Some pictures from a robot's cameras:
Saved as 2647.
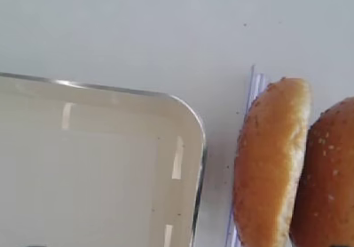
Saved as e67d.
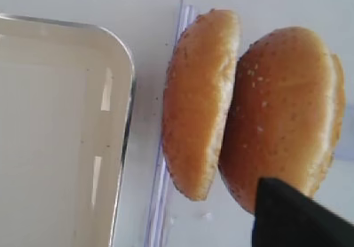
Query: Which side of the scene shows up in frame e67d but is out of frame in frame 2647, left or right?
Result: right
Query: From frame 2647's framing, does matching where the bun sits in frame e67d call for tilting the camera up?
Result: no
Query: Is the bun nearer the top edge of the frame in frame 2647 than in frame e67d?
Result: no
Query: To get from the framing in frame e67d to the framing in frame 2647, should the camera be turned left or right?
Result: left
